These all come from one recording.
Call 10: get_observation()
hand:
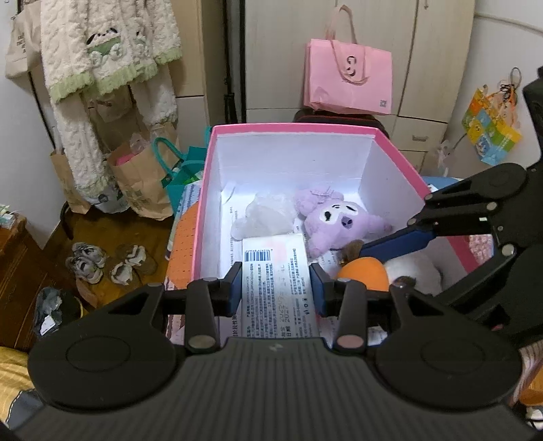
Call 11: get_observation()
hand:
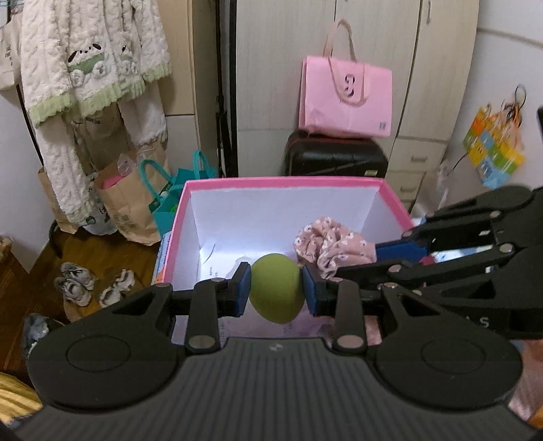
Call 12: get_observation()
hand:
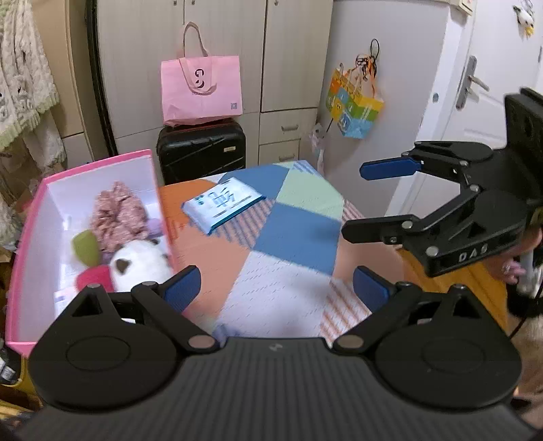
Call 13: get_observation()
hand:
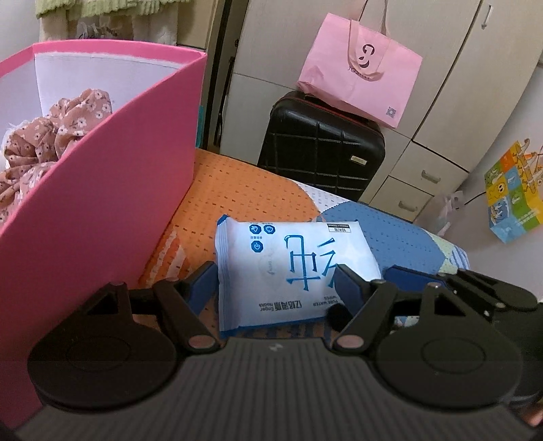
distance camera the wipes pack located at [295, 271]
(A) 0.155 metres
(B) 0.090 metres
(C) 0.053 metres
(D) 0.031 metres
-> A
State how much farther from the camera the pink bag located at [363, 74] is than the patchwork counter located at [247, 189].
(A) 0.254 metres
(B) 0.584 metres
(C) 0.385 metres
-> C
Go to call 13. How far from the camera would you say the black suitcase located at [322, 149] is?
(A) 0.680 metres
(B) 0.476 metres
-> A
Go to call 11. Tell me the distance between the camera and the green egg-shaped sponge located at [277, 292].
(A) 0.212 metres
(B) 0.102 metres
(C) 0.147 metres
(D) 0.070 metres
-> C
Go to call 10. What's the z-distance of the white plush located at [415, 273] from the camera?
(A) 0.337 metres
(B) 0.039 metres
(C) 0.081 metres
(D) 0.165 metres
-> D
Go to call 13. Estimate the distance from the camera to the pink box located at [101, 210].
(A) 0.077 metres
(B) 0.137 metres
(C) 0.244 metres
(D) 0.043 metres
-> A
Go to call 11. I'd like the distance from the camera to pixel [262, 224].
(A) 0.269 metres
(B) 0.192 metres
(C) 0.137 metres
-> A
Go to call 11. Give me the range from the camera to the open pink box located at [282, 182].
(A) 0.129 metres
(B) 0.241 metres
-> B
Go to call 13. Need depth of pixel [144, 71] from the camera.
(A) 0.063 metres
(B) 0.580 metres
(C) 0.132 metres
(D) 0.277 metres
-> C
